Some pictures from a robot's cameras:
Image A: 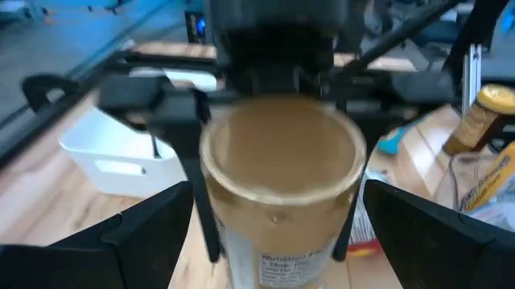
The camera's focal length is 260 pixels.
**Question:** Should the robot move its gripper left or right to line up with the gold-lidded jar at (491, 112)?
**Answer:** right

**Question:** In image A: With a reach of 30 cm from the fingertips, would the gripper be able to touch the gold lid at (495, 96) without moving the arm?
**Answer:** no

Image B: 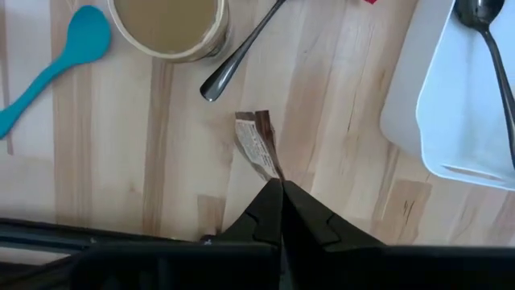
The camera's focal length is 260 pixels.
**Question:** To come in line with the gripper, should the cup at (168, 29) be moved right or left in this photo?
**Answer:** right

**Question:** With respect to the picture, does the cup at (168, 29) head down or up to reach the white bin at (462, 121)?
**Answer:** down

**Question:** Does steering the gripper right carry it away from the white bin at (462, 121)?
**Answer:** no

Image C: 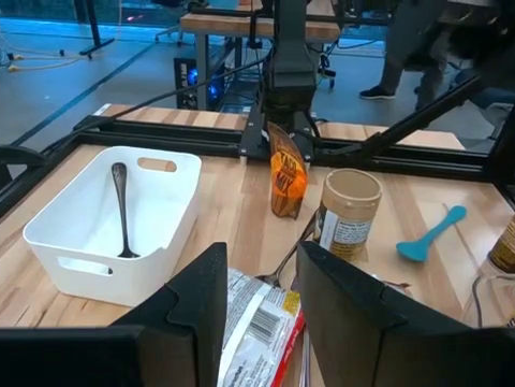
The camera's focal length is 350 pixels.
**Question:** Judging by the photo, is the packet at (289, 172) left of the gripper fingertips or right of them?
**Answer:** right

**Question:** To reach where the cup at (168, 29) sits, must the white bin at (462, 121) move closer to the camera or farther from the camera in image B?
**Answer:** closer

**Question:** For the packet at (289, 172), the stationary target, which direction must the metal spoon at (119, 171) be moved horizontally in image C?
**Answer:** right

